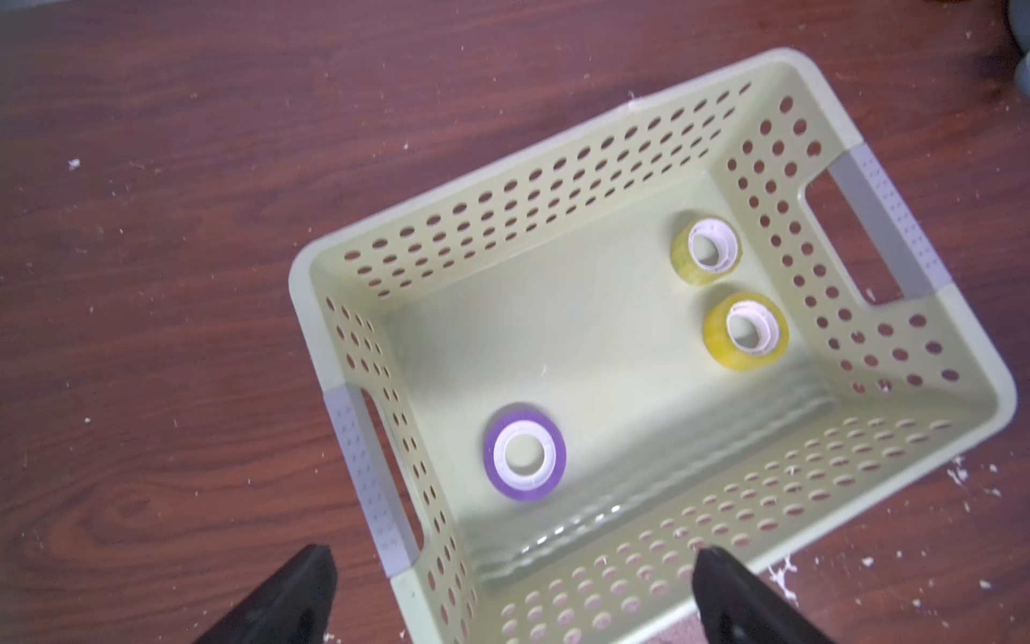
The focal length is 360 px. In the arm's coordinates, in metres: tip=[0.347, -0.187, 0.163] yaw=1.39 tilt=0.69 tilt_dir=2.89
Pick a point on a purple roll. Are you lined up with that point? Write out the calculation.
Purple roll: pixel (523, 486)
Spot straight below the gripper: (502, 480)
Offset right in the image ≈ 0.014 m
Offset up in the image ≈ -0.004 m
Image right, in the arm's axes = (cos(yaw), sin(yaw)) = (cos(1.39), sin(1.39)) = (0.180, 0.984)
Image up, in the arm's axes = (-sin(yaw), cos(yaw)) = (-0.984, 0.180)
Move = offset right × image right + offset up × image up = 0.014 × (0.180, 0.984) + (-0.004) × (-0.984, 0.180) = (0.006, 0.013) m
Goal = tip + move = (0.347, -0.187) + (0.006, 0.013) = (0.353, -0.174) m
Distance to move = √(0.006² + 0.013²) = 0.014 m
Lined up (within 0.02 m)? 0.014 < 0.02, so yes
